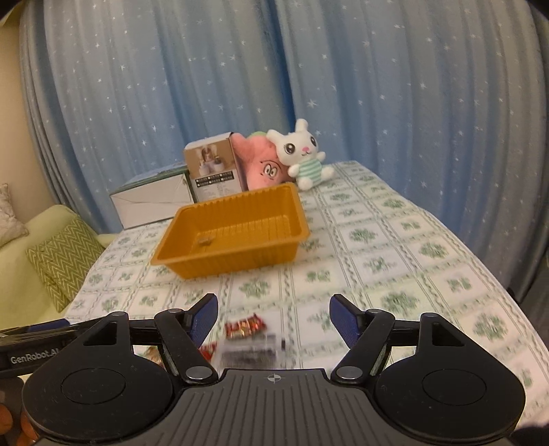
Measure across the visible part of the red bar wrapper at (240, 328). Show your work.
Physical size ≈ 5.2 cm
Endpoints: (225, 334), (263, 320)
Apparent size = √((263 − 225)² + (334 − 320)²) = 40 px
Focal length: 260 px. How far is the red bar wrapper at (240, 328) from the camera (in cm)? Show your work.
Distance = focal length × physical size / apparent size = 260 × 5.2 / 40 = 33.8 cm
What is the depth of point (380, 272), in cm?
36.3
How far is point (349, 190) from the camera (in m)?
0.62
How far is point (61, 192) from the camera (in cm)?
120.4
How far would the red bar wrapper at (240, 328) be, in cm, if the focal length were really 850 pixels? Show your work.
Distance = focal length × physical size / apparent size = 850 × 5.2 / 40 = 110.5 cm
